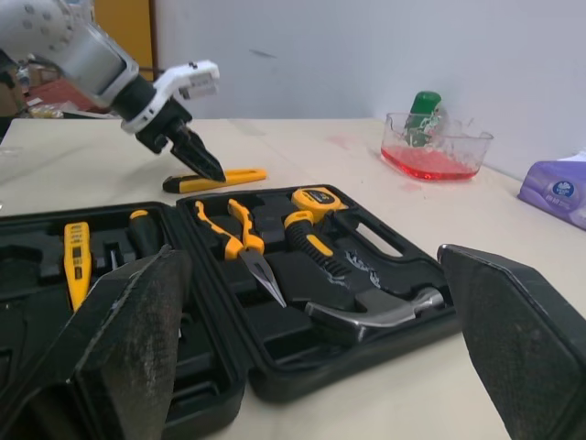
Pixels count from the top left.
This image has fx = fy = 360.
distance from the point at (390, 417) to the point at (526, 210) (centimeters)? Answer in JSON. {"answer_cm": 43.9}
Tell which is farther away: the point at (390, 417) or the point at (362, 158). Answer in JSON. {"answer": "point at (362, 158)"}
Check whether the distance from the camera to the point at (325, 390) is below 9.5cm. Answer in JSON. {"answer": false}
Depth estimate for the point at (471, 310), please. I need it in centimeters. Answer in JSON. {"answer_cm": 8.4}
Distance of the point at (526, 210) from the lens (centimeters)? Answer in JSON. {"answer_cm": 51.5}
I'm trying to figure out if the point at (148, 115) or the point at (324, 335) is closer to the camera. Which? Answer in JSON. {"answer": "point at (324, 335)"}
